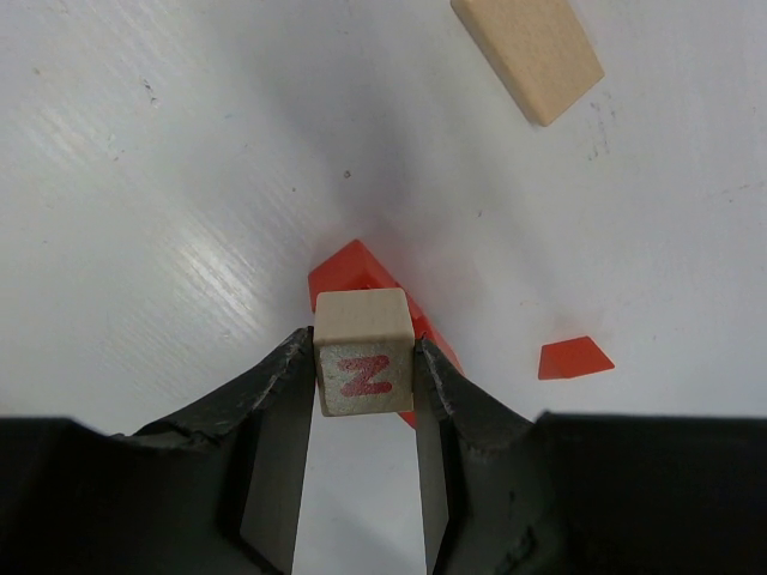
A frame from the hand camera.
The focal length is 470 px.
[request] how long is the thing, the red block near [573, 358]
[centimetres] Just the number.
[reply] 3.5
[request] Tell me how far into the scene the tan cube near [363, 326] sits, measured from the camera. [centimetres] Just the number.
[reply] 14.1
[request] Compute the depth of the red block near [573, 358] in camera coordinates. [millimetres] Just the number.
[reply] 264
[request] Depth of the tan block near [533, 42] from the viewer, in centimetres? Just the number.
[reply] 16.8
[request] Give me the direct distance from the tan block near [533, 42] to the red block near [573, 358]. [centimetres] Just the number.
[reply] 16.8
